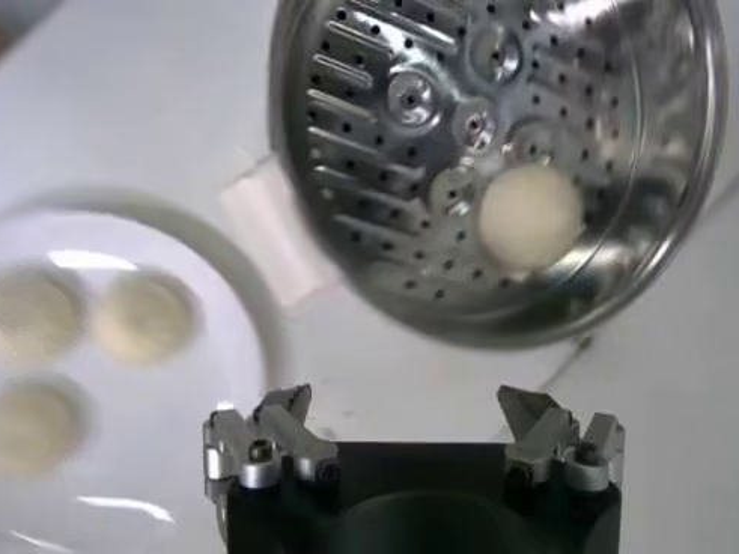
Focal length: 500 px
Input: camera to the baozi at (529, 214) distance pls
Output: Its depth is about 34.3 cm.
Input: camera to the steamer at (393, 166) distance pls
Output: Its depth is about 35.4 cm.
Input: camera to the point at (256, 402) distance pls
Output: Its depth is about 49.1 cm.
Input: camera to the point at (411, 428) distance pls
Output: Its depth is about 54.2 cm.
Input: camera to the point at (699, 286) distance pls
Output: Its depth is about 58.3 cm.
